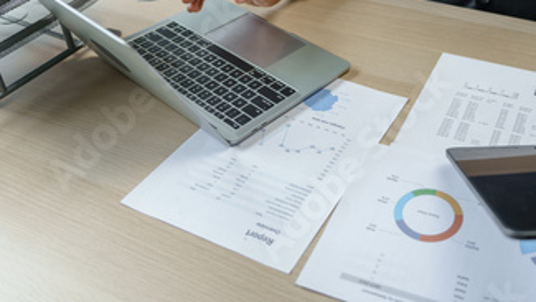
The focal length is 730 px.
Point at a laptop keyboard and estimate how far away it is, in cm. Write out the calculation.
Pixel: (211, 75)
Edge pixels: (139, 37), (272, 106)
Size in pixels = √((272 − 139)² + (106 − 37)²) = 150 px
Real size ≈ 18.5 cm
Distance from the camera = focal length × real size / size in pixels = 730 × 18.5 / 150 = 90.0 cm
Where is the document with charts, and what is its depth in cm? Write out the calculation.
Pixel: (271, 175)
Edge pixels: (159, 218), (403, 103)
Size in pixels = √((403 − 159)² + (218 − 103)²) = 270 px
Real size ≈ 28.9 cm
Distance from the camera = focal length × real size / size in pixels = 730 × 28.9 / 270 = 78.1 cm
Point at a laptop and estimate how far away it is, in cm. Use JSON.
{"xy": [210, 63], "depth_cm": 91.1}
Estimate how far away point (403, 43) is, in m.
0.987
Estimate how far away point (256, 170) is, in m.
0.787
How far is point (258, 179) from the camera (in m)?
0.777
